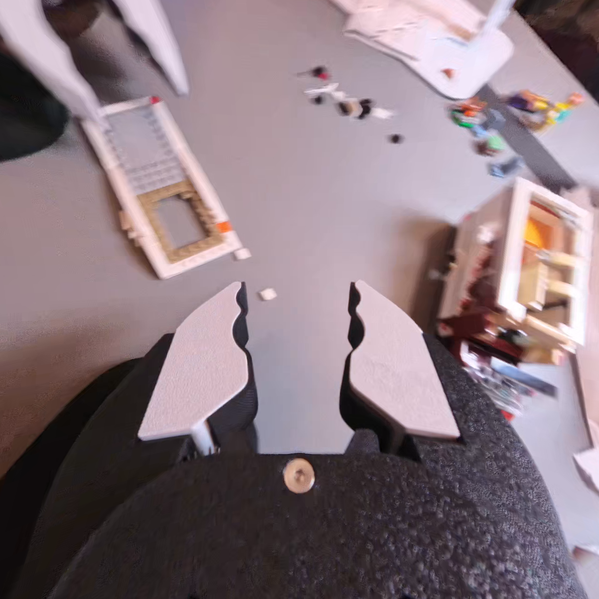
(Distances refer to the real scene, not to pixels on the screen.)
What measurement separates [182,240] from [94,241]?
0.064m

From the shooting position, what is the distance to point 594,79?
128.6 centimetres

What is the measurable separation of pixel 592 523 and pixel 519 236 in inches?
9.94

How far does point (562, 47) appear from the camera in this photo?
1227mm

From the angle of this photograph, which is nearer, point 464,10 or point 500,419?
point 500,419

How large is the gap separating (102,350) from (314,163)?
240mm

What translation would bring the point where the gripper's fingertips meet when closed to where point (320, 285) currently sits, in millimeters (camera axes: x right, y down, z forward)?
(18, -3, 74)

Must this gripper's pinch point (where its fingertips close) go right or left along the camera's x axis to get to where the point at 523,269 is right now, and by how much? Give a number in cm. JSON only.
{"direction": "right", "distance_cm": 16.8}

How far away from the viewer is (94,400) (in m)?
0.156

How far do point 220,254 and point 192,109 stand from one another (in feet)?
0.489

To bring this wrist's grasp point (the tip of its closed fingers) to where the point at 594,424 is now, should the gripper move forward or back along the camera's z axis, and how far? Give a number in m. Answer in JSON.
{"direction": "forward", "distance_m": 0.084}

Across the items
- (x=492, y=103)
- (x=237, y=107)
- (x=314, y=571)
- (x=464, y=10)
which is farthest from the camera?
(x=464, y=10)

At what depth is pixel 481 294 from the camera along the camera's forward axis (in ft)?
0.608

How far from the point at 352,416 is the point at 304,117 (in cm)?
28.8

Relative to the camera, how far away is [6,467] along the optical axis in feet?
0.504

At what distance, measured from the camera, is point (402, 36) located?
30.1 centimetres

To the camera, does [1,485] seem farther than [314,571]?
Yes

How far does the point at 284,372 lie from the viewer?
0.196 meters

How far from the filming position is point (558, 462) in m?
0.219

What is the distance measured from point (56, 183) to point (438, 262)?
335mm

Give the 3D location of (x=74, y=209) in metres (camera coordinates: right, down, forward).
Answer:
(-0.176, -0.070, 0.197)

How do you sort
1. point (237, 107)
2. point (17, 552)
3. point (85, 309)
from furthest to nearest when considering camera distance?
point (237, 107) → point (85, 309) → point (17, 552)

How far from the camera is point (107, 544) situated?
41 millimetres

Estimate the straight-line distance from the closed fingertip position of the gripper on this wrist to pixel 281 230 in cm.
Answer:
9.7

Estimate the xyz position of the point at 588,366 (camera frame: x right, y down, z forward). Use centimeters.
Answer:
(27.2, 6.3, 23.6)

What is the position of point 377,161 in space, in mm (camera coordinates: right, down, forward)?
(82, -143, 261)

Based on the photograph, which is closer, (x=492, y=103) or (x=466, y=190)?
(x=466, y=190)
